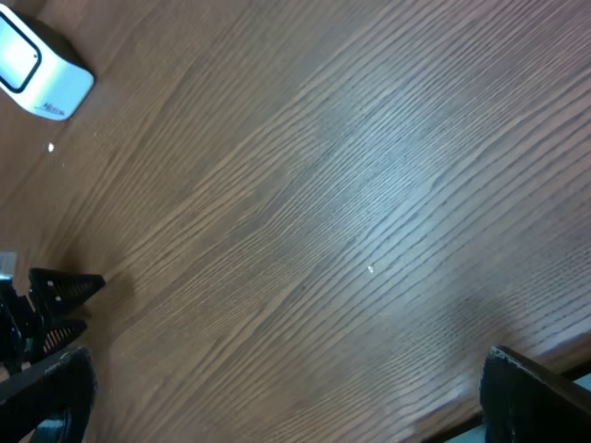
From the viewpoint of this photo, the surface at (8, 23) is 47.7 centimeters away.
From the viewpoint of this photo, the surface at (31, 396) is 7.1 centimeters away.
From the viewpoint of this photo, the surface at (485, 122) is 36.3 centimeters away.
From the viewpoint of this photo, the surface at (250, 308) is 46.3 centimeters away.
From the viewpoint of this photo, the surface at (566, 65) is 33.8 centimeters away.
